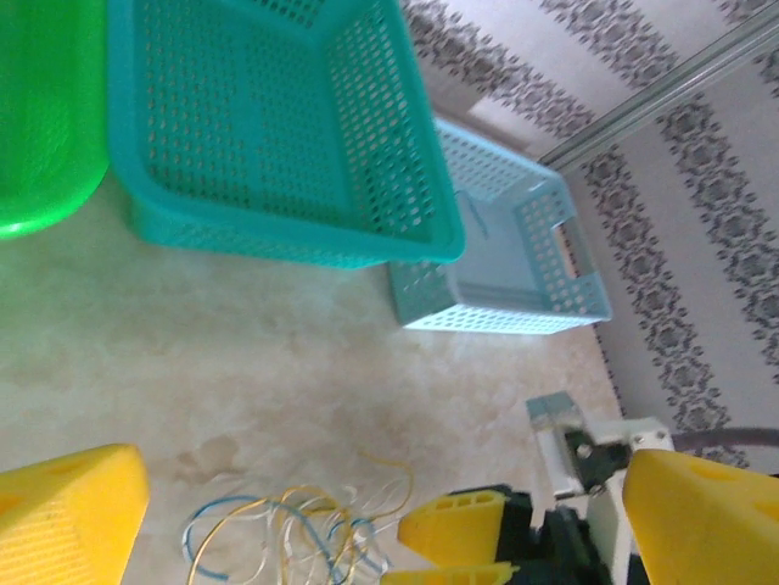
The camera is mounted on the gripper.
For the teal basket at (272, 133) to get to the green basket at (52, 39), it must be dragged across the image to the left.
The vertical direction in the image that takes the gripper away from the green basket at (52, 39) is down.
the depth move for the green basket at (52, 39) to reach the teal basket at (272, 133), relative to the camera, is farther
